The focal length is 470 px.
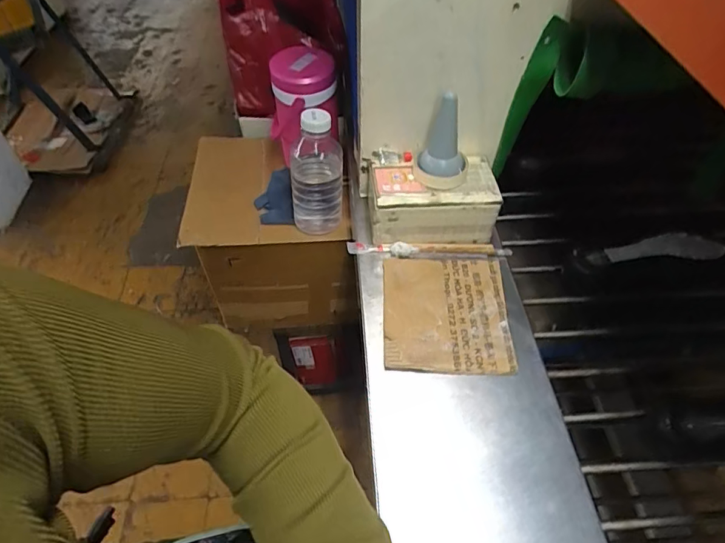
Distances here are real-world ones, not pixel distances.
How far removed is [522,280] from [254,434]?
755mm

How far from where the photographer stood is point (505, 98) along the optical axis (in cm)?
72.5

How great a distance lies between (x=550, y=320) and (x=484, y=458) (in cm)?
39.2

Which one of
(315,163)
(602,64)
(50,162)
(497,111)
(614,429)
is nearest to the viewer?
(602,64)

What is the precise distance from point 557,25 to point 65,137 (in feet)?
7.405

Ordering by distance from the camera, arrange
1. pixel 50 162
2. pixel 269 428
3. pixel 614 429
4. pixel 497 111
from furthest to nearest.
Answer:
pixel 50 162
pixel 614 429
pixel 497 111
pixel 269 428

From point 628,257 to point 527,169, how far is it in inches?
9.65

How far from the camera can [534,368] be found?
63.1 cm

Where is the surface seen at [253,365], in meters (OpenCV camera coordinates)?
(-0.074, 0.065, 0.319)

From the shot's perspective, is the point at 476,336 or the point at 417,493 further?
the point at 476,336

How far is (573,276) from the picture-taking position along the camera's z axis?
74.8 cm

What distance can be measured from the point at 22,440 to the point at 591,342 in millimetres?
785

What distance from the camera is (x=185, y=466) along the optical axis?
1.322 m

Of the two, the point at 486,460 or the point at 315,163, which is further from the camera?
the point at 315,163

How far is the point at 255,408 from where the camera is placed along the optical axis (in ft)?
0.983

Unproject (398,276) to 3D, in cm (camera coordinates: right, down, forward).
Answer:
(5.6, 0.8, 71.5)

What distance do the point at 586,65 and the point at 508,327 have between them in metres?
0.361

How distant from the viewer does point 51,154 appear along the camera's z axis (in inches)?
82.62

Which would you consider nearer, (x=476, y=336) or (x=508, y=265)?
(x=476, y=336)

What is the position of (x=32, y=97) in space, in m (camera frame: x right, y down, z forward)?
(-1.529, -0.805, 2.158)

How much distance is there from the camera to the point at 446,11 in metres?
0.614

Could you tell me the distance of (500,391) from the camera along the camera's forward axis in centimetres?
59.8

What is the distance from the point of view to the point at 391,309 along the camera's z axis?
676 mm
